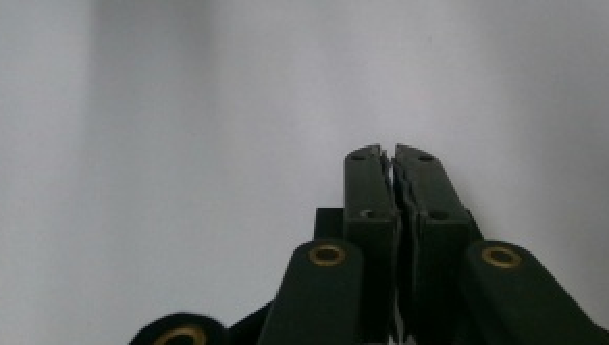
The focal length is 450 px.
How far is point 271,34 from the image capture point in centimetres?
14.3

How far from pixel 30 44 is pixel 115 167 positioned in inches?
2.43

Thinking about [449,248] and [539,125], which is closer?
[449,248]

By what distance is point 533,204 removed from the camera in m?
0.107

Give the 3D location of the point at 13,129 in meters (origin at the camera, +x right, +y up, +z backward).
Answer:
(-0.090, 0.013, -0.147)

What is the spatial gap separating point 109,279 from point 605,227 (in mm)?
125

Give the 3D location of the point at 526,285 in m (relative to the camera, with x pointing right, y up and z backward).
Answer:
(0.030, -0.016, -0.060)

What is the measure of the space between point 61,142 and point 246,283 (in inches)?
2.92

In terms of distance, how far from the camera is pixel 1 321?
0.125 meters

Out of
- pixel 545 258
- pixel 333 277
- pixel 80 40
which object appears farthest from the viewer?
pixel 80 40

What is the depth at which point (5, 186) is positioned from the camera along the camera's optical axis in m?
0.140

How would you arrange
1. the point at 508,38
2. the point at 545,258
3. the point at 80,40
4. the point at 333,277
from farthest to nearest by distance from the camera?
the point at 80,40, the point at 508,38, the point at 545,258, the point at 333,277

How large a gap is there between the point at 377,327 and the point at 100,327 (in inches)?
3.02

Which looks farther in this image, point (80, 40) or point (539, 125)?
point (80, 40)

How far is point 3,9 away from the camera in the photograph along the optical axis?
0.168m

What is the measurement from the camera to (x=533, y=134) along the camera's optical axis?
4.48 inches

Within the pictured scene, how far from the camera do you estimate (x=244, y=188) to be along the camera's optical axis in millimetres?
125

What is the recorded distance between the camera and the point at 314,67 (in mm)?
135

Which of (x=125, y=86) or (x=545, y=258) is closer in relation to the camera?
(x=545, y=258)

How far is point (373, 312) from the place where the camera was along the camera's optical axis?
7.7 cm

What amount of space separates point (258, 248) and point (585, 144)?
0.088m

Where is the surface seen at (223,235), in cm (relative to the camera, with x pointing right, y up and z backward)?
(-2.1, -1.6, -12.2)
